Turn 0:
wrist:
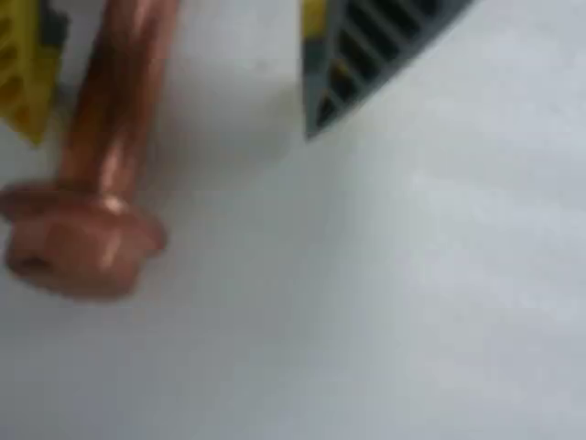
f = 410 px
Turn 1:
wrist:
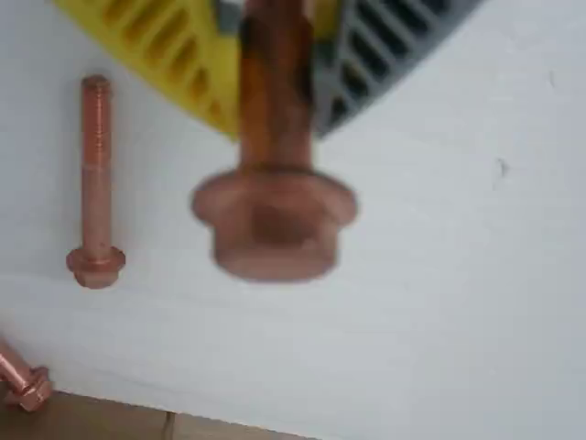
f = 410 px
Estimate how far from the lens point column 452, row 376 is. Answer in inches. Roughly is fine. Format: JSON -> {"answer_in": 8}
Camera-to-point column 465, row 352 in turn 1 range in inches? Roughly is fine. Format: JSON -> {"answer_in": 8}
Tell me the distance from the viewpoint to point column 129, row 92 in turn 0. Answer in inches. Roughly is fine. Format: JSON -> {"answer_in": 4}
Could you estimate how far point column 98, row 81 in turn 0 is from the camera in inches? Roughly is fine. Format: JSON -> {"answer_in": 4}
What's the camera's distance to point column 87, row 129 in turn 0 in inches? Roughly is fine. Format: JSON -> {"answer_in": 4}
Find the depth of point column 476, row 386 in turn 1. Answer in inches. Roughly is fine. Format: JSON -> {"answer_in": 8}
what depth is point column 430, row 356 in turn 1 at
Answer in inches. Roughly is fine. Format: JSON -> {"answer_in": 8}
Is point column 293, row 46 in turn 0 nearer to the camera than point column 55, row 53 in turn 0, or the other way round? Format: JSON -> {"answer": "point column 55, row 53 in turn 0"}
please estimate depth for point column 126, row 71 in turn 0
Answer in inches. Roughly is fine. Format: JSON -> {"answer_in": 4}
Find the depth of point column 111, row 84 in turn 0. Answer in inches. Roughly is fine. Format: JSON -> {"answer_in": 4}
